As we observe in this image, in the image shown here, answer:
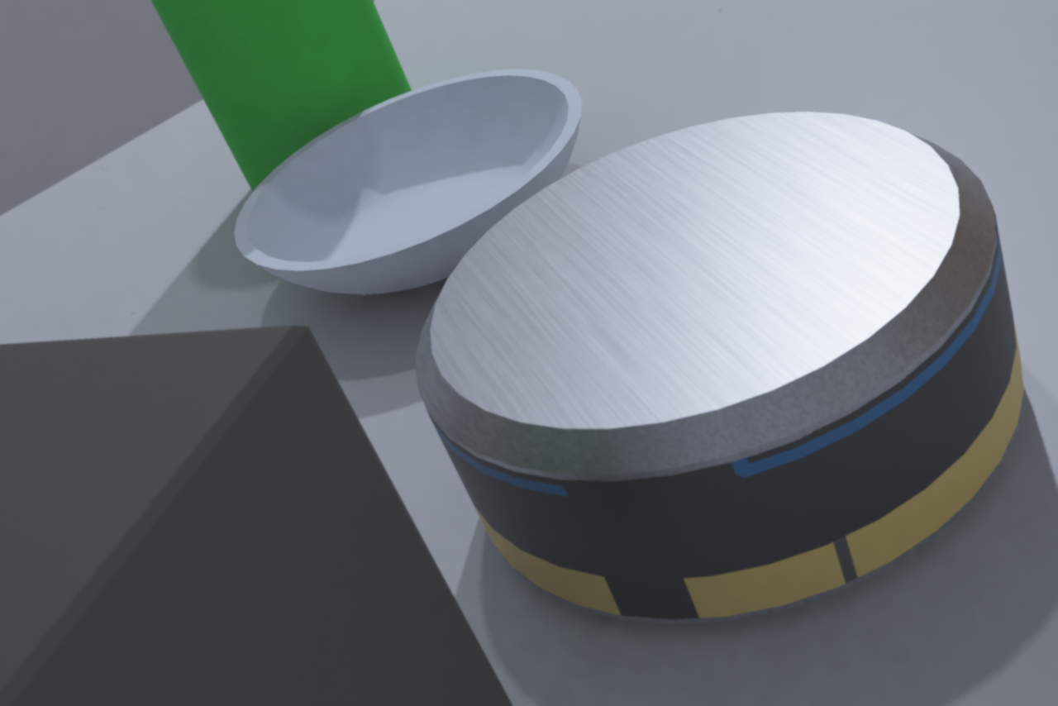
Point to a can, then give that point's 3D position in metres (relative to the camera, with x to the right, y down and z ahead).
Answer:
(729, 366), at (0.025, 0.002, 0.160)

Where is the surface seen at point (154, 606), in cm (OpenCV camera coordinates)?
(-2.8, 1.9, 9.6)

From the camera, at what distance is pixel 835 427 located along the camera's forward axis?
0.153 m

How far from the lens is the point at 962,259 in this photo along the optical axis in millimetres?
163

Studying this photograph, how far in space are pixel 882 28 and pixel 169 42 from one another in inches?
109.29

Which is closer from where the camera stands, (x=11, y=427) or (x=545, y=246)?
(x=11, y=427)

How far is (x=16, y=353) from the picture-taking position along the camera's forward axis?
127 mm

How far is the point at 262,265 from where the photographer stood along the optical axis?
26.7 cm

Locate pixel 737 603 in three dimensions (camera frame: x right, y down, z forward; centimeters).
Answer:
(2.7, 3.2, 16.6)

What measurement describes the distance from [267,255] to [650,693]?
13.9 centimetres

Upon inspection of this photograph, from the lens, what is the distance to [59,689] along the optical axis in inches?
3.46

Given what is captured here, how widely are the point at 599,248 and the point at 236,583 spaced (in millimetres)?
103

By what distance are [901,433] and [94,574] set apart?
0.101 metres

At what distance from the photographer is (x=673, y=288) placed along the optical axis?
0.585ft

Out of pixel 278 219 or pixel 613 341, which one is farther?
pixel 278 219

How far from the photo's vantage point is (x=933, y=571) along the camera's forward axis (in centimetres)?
16.9

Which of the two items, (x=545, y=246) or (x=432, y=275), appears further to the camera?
(x=432, y=275)

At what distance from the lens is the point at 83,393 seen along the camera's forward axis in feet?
0.378
